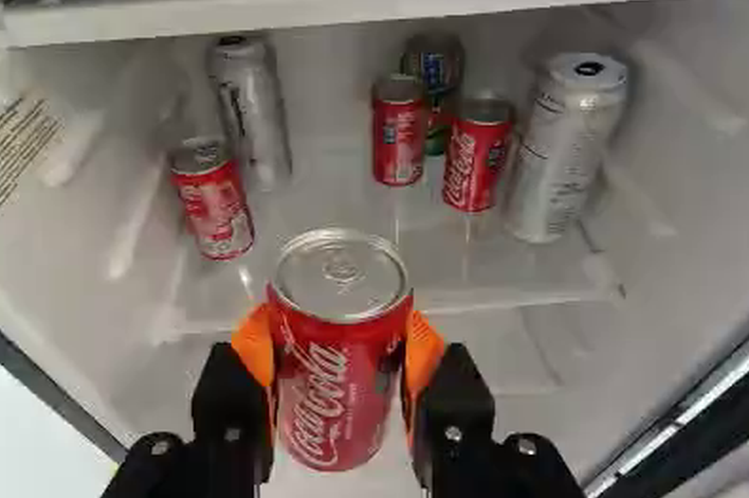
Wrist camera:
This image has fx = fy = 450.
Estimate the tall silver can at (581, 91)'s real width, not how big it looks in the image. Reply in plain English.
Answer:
66 mm or so.
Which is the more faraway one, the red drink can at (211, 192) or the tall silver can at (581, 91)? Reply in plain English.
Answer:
The red drink can is the more distant one.
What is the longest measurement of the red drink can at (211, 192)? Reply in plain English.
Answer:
106 mm, roughly.
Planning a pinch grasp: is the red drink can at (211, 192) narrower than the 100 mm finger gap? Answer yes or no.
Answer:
Yes
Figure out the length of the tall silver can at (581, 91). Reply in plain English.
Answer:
I'd say 159 mm.
